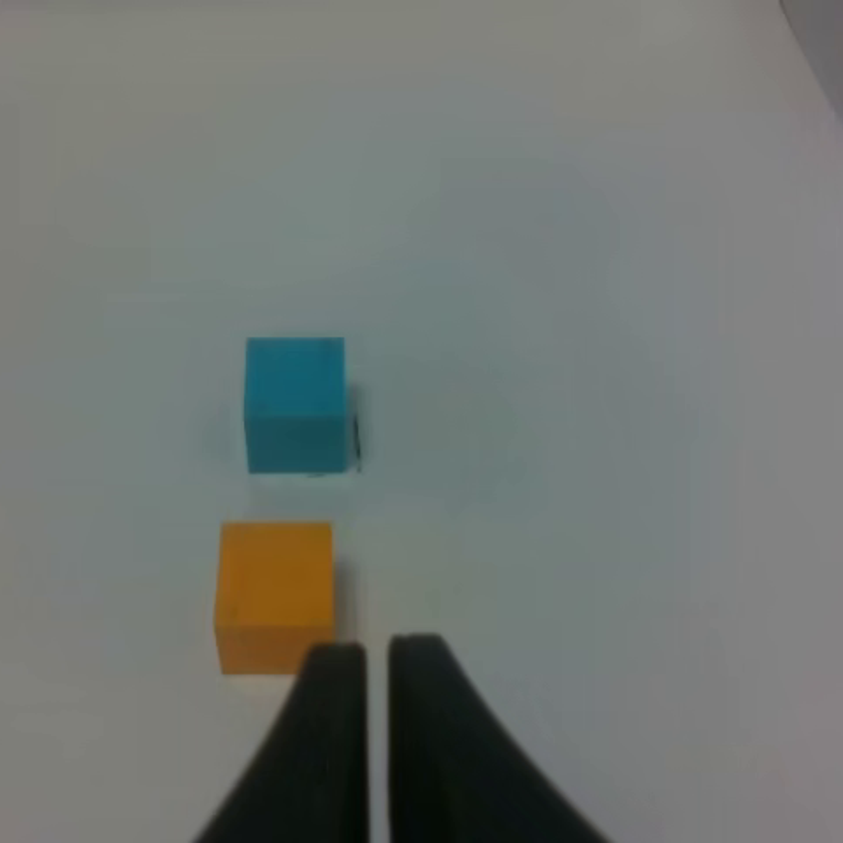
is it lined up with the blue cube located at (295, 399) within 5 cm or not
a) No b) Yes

a

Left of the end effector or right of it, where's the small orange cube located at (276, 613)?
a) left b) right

a

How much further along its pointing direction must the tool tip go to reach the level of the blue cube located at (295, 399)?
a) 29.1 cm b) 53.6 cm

a

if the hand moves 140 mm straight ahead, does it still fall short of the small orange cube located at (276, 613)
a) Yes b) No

a

